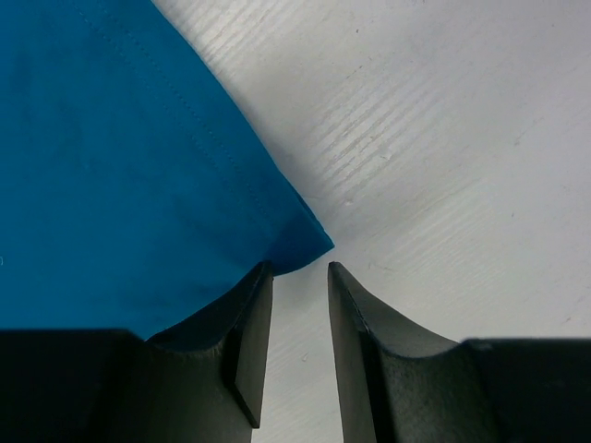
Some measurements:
Question: the surface at (x=216, y=116) or the surface at (x=210, y=385) nearer to camera
Answer: surface at (x=210, y=385)

Question: In terms of depth, which comes first from the camera: the surface at (x=534, y=222) or the surface at (x=388, y=341)?
Answer: surface at (x=388, y=341)

Question: Identify whichever of the surface at (x=295, y=53) and the surface at (x=546, y=146) lies farther from the camera.
Answer: surface at (x=546, y=146)

Question: What depth would a depth sensor at the camera report for the surface at (x=4, y=107) (m)? Round it. Number only.
Answer: 0.13

Question: Not the pixel distance, the real one: how far is the surface at (x=216, y=116) from the surface at (x=546, y=146) (m)? Round it. Number only.
Answer: 0.14

